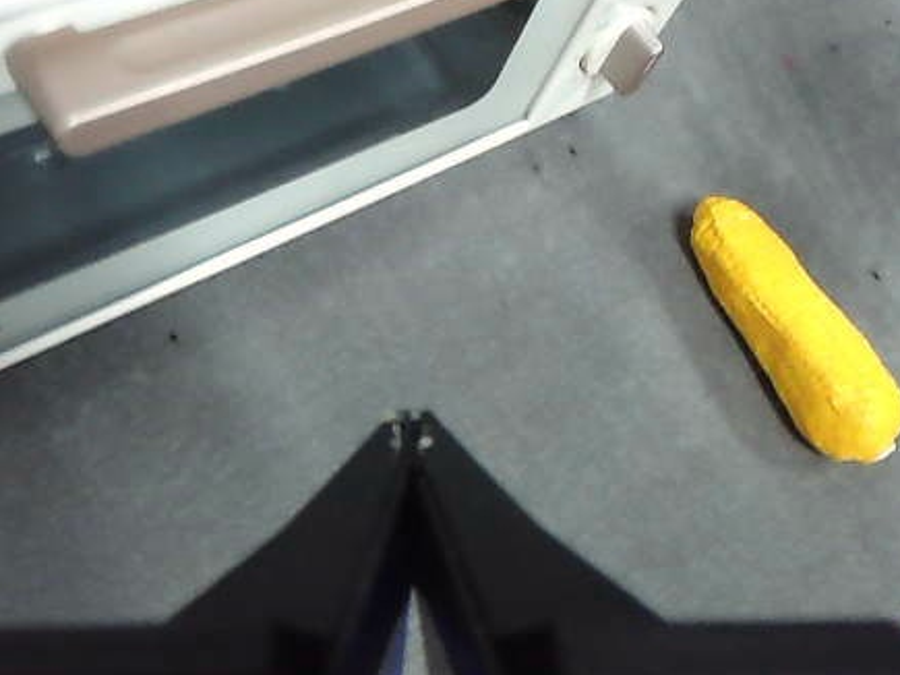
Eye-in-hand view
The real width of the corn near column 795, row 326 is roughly 4 centimetres.
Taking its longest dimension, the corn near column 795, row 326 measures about 13 centimetres.
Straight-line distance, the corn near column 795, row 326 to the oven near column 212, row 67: 30 centimetres.
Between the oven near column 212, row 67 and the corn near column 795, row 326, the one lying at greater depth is the corn.
